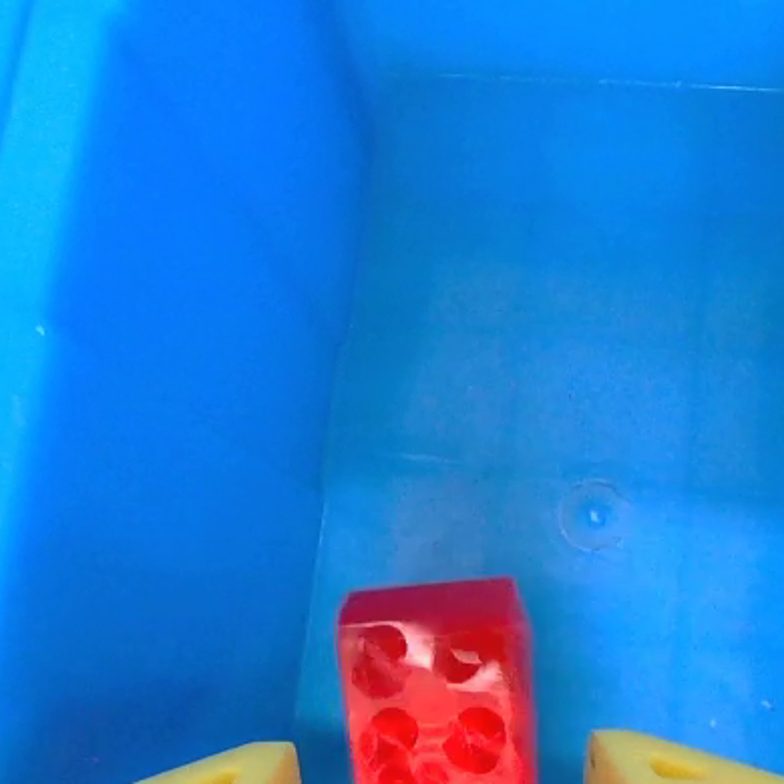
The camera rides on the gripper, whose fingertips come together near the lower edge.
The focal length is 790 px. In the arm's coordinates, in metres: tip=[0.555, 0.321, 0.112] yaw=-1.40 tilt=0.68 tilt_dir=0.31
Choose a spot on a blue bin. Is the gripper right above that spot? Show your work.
Blue bin: at (214, 314)
Spot straight below the gripper: (467, 740)
Offset right in the image ≈ -0.034 m
Offset up in the image ≈ 0.065 m
Image right, in the arm's axes = (cos(yaw), sin(yaw)) = (cos(-1.40), sin(-1.40)) = (0.170, -0.985)
Image up, in the arm's axes = (-sin(yaw), cos(yaw)) = (0.985, 0.170)
Move = offset right × image right + offset up × image up = -0.034 × (0.170, -0.985) + 0.065 × (0.985, 0.170) = (0.058, 0.045) m
Target = tip + move = (0.555, 0.321) + (0.058, 0.045) = (0.613, 0.366) m
Length of the move = √(0.058² + 0.045²) = 0.073 m
Lined up (within 0.02 m)? 0.073 ≥ 0.02, so no
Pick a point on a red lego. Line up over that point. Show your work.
Red lego: at (437, 670)
Spot straight below the gripper: (467, 740)
Offset right in the image ≈ -0.004 m
Offset up in the image ≈ 0.012 m
Image right, in the arm's axes = (cos(yaw), sin(yaw)) = (cos(-1.40), sin(-1.40)) = (0.170, -0.985)
Image up, in the arm's axes = (-sin(yaw), cos(yaw)) = (0.985, 0.170)
Move = offset right × image right + offset up × image up = -0.004 × (0.170, -0.985) + 0.012 × (0.985, 0.170) = (0.011, 0.006) m
Target = tip + move = (0.555, 0.321) + (0.011, 0.006) = (0.566, 0.327) m
Length of the move = √(0.011² + 0.006²) = 0.013 m
Lined up before moving (within 0.02 m)? 0.013 < 0.02, so yes
